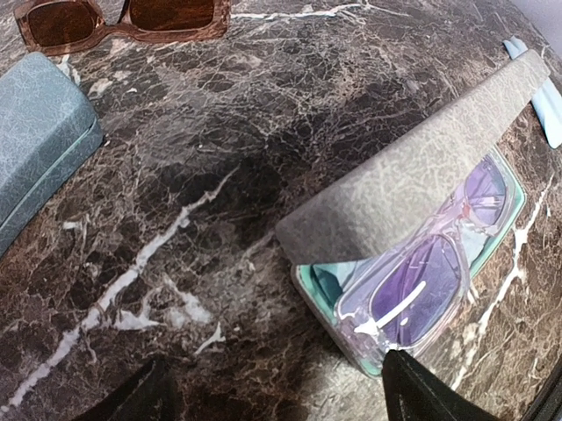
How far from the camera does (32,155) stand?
9.8 centimetres

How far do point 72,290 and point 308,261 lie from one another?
0.356ft

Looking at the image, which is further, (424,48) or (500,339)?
(424,48)

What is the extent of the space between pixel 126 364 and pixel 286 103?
154 millimetres

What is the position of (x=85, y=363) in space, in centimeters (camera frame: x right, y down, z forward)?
(-8.6, 6.9, 10.7)

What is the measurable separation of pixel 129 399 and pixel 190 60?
0.170 meters

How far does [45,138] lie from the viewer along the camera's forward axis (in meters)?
0.100

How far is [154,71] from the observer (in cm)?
15.4

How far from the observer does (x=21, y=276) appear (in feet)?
0.365

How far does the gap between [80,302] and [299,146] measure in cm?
13.3

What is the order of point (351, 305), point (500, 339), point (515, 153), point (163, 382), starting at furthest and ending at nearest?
point (515, 153)
point (500, 339)
point (351, 305)
point (163, 382)

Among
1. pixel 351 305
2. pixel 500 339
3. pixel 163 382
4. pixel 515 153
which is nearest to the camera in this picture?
pixel 163 382

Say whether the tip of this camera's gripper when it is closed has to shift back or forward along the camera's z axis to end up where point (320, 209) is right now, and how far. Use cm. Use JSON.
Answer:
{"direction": "back", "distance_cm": 2.6}

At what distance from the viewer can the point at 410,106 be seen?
0.176 metres

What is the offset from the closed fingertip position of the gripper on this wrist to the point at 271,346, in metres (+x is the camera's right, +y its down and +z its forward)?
(-0.003, 0.005, 0.031)

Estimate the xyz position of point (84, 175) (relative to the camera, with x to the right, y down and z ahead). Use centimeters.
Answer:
(-9.5, -1.8, 13.1)

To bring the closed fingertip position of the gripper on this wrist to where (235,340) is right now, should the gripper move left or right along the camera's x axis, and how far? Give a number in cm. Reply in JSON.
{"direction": "left", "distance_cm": 1.9}

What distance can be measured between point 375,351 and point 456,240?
0.201 feet

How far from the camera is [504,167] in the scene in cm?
15.0

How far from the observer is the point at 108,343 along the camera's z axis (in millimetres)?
112

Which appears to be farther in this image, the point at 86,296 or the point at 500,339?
the point at 500,339

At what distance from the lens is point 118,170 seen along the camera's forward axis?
13.5cm

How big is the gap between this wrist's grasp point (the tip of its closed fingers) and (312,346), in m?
0.037

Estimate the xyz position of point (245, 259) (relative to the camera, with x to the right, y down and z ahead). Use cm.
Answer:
(-1.3, 2.1, 13.2)

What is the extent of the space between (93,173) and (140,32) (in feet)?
0.306

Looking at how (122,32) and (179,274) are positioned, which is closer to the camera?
(179,274)

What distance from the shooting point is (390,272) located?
0.111 meters
